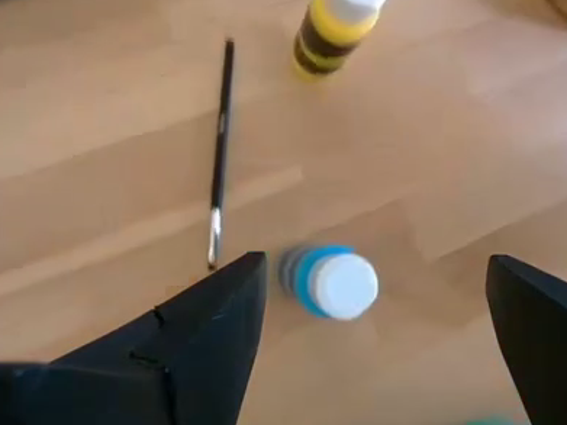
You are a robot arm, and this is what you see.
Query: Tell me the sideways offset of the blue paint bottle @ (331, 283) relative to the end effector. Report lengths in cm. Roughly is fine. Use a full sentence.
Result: Measured left/right from the fingertips, the blue paint bottle @ (331, 283) sits 1 centimeter to the left.
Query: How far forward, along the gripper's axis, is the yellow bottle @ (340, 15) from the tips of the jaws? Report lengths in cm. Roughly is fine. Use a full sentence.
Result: The axial distance from the jaws to the yellow bottle @ (340, 15) is 14 centimeters.
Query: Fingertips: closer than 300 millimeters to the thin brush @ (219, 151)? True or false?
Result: True.
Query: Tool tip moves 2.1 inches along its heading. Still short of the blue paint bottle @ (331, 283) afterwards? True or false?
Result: True.
